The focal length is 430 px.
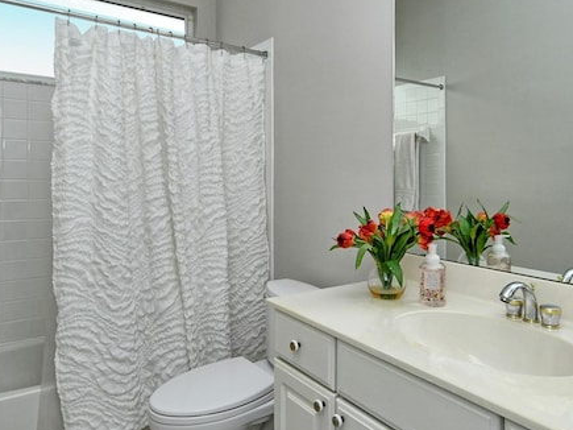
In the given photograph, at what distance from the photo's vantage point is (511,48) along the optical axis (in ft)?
4.02

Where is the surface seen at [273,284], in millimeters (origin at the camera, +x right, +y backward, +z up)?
(-55, -1965, -311)

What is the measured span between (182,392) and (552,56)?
1.65 m

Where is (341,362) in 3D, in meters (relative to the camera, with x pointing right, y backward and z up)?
(0.14, -1.07, -0.36)

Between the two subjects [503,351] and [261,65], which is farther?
[261,65]

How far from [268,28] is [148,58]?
0.71 metres

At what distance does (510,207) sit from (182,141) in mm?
1395

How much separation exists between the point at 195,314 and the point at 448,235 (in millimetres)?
1222

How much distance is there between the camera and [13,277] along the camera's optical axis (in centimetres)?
251

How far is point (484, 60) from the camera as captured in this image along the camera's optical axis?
4.26 ft

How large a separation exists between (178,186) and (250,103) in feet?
1.98

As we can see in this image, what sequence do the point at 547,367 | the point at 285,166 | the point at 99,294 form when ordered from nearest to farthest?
the point at 547,367
the point at 99,294
the point at 285,166

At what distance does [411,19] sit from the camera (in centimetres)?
150

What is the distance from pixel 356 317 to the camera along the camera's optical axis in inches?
46.2

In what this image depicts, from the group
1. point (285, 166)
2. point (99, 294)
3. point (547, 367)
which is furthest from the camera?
point (285, 166)

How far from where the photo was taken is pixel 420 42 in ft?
4.87

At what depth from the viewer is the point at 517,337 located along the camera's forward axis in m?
1.05

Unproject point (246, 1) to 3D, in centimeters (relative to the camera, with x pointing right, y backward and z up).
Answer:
(-23, -252, 125)

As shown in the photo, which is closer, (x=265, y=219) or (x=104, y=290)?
(x=104, y=290)

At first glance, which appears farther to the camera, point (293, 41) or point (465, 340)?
point (293, 41)

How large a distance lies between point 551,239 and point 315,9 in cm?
143

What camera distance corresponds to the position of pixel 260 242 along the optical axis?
2268 millimetres

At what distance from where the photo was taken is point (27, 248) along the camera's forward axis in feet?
8.30
